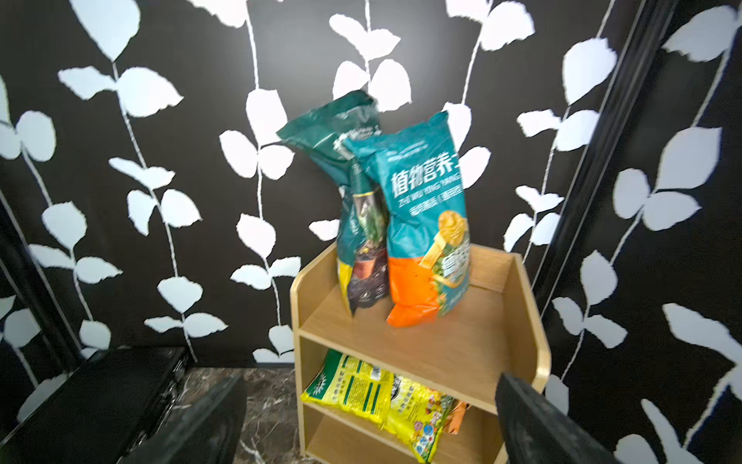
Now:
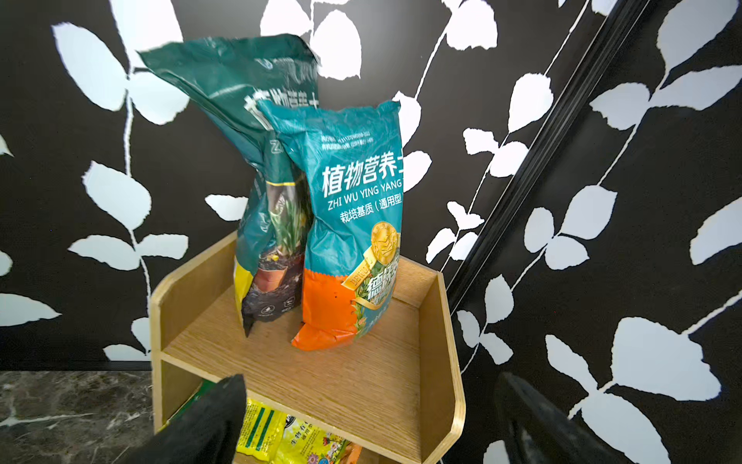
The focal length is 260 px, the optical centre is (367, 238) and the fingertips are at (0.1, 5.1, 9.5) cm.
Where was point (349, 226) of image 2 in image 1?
[419, 217]
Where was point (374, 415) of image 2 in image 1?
[465, 375]
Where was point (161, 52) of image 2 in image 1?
[285, 128]
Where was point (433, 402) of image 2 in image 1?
[521, 362]
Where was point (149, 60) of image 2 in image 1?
[281, 135]
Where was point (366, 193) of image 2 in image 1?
[429, 189]
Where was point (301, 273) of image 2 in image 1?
[386, 263]
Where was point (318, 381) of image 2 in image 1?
[413, 349]
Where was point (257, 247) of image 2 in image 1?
[352, 245]
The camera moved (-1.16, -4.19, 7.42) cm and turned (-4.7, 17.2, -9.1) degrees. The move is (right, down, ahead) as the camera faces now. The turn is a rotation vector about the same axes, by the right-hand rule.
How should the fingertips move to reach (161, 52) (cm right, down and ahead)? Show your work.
Match in image 1: (285, 128)
Lens distortion: small
Without the rotation = (285, 128) rotated by (4.7, -17.2, 9.1) degrees = (207, 62)
Disparity in x = 207 - 161 = 46 px
Pixels from centre = 207 - 367 = -160 px
Depth = (focal length · move right - pixels from centre · move ahead) / disparity = (260 · (-1.16) - (-160) · 7.42) / 46 = (-301.6 - (-1187.2)) / 46 = 885.6 / 46 = 19.3 cm
Right of the camera ≈ -15.3 cm
Down from the camera ≈ -13.0 cm
From the fingertips = (right, down, depth) - fingertips = (-15.3, -13.0, 19.3) - (0.1, 5.1, 9.5) = (-15.4, -18.1, 9.8) cm
Would the fingertips close on that exact spot? no
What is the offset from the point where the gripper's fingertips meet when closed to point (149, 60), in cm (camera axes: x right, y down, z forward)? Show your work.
Match in image 1: (281, 135)
Lens distortion: small
Without the rotation = (281, 135) rotated by (4.7, -17.2, 9.1) degrees = (200, 68)
Disparity in x = 200 - 149 = 51 px
Pixels from centre = 200 - 367 = -167 px
Depth = (focal length · move right - pixels from centre · move ahead) / disparity = (260 · (-1.16) - (-167) · 7.42) / 51 = (-301.6 - (-1239.14)) / 51 = 937.54 / 51 = 18.4 cm
Right of the camera ≈ -15.5 cm
Down from the camera ≈ -11.8 cm
From the fingertips = (right, down, depth) - fingertips = (-15.5, -11.8, 18.4) - (0.1, 5.1, 9.5) = (-15.6, -16.9, 8.9) cm
Would the fingertips close on that exact spot? no
